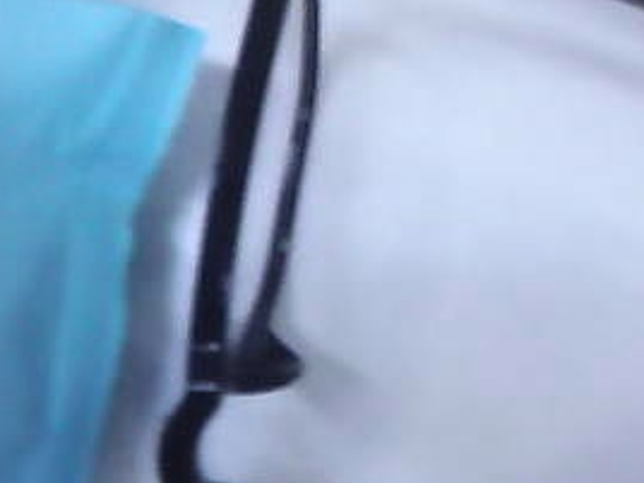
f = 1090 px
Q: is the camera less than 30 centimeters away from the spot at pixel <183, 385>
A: Yes
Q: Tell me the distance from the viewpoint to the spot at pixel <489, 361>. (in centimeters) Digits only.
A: 17.3
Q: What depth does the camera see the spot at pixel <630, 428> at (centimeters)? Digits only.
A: 17.0
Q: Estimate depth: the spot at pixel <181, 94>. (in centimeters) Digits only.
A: 15.7
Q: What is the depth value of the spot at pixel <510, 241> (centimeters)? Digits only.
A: 17.4
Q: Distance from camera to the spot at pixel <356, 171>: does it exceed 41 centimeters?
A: No
